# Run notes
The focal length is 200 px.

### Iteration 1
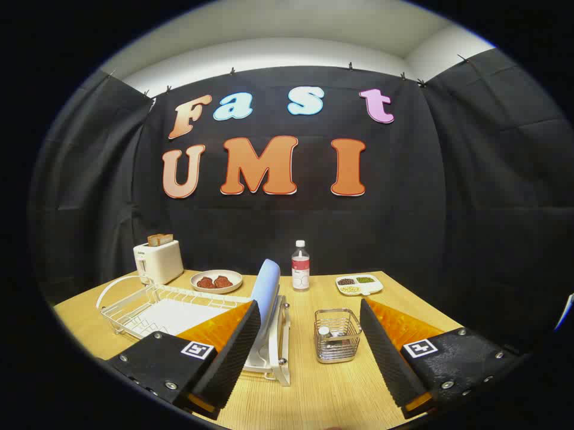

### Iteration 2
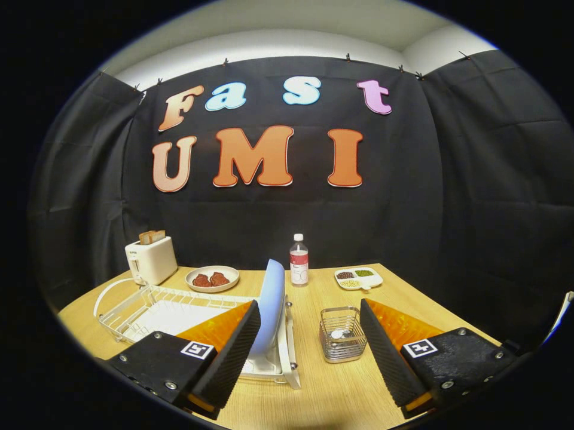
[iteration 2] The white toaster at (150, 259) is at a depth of 52.4 cm.
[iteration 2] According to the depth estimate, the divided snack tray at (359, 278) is 58.6 cm from the camera.

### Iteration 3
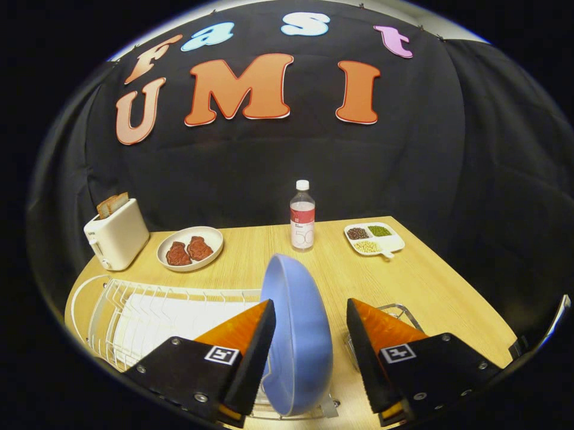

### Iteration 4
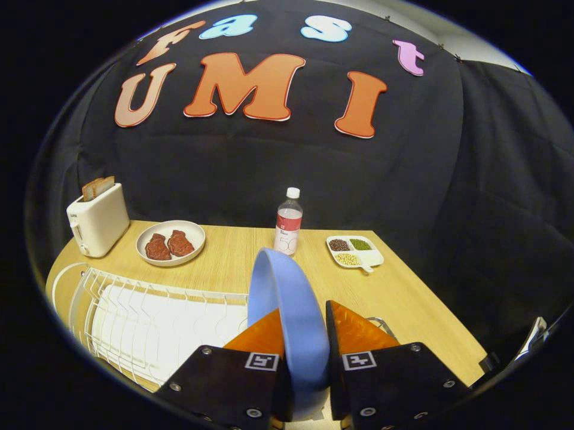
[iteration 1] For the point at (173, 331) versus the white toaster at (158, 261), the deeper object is the white toaster at (158, 261).

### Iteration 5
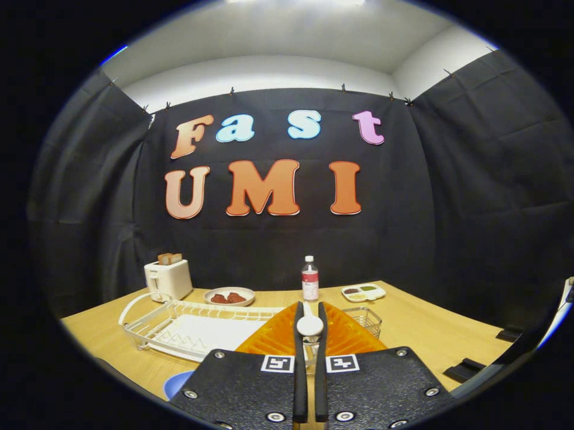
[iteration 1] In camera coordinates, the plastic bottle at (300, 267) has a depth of 60.1 cm.

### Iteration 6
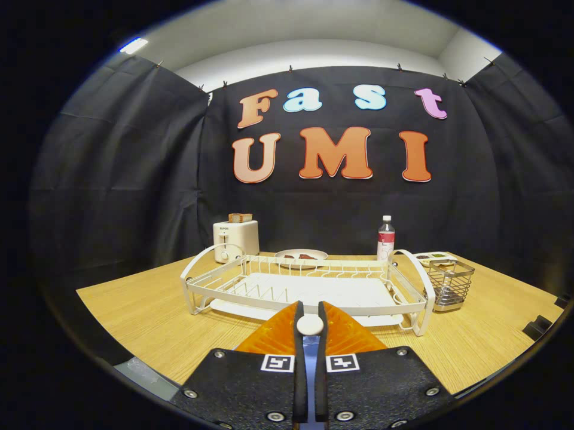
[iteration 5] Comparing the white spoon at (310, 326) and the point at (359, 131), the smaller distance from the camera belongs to the white spoon at (310, 326).
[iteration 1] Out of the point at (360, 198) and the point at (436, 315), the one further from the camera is the point at (360, 198).
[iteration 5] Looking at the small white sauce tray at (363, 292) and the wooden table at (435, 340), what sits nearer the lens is the wooden table.
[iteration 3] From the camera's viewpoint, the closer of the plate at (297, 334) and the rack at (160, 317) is the plate.
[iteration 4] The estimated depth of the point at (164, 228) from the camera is 51.3 cm.
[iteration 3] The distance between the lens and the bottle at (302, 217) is 44.8 cm.
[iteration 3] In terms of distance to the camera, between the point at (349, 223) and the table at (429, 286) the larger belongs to the point at (349, 223).
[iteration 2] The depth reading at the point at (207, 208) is 83.4 cm.
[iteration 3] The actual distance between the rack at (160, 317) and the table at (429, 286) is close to 54.7 cm.
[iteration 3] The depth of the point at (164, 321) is 25.3 cm.
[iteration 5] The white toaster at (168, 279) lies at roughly 55.6 cm from the camera.
